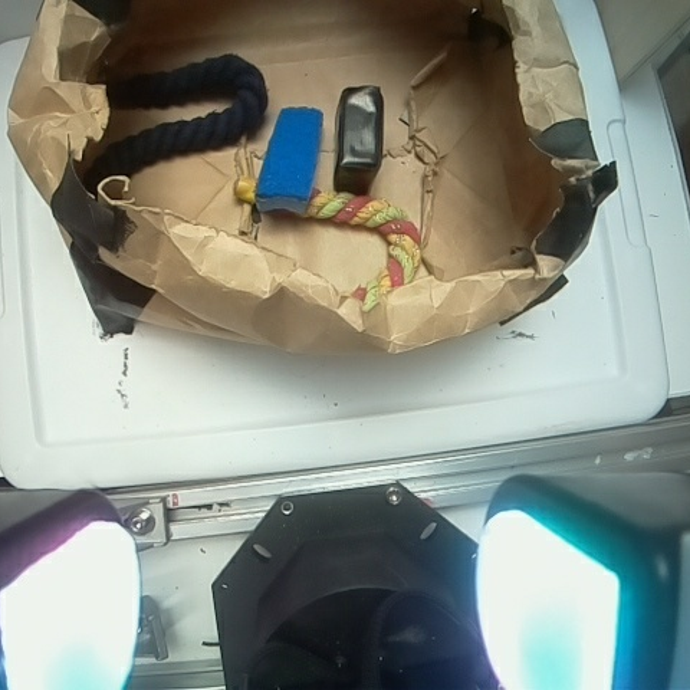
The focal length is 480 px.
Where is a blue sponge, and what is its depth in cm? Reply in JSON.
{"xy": [288, 154], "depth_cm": 25.7}
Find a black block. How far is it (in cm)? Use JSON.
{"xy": [358, 138], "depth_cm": 25.1}
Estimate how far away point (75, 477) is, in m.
0.28
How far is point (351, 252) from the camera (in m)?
0.28
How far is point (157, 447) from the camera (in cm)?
27.9
